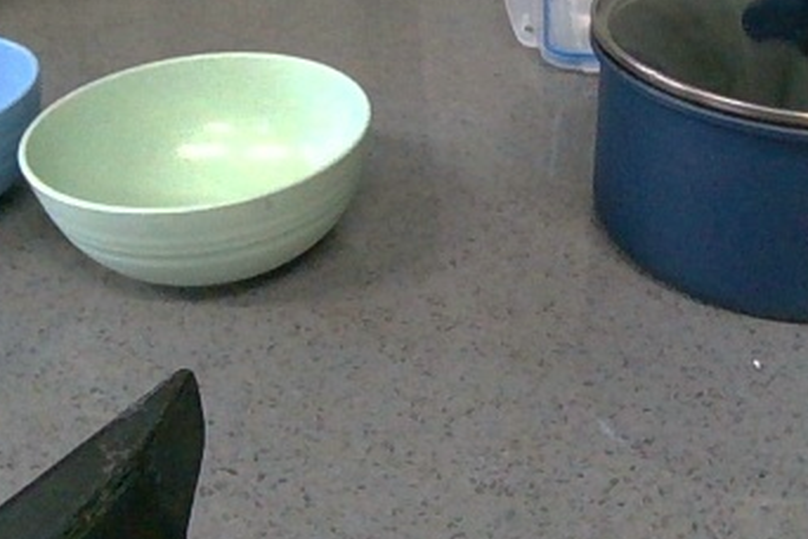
If you faced the camera, which of your ears, left or right, would be farther from the pot at (802, 133)? -> Right
Would a small pan to the left move the pot at (802, 133) closer to the edge of the picture? -> Yes
